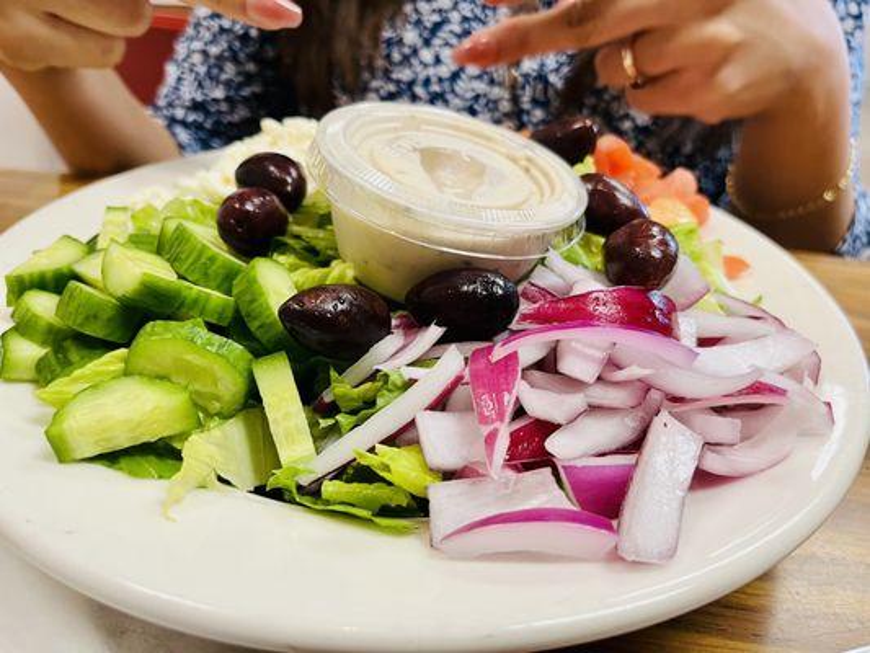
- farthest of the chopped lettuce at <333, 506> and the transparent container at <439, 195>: transparent container
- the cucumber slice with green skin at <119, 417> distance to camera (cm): 30.8
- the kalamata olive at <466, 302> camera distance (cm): 33.4
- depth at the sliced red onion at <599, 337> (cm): 32.3
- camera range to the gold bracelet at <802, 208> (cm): 52.6
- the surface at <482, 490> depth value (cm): 29.9
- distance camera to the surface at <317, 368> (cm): 34.6
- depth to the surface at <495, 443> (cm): 30.2
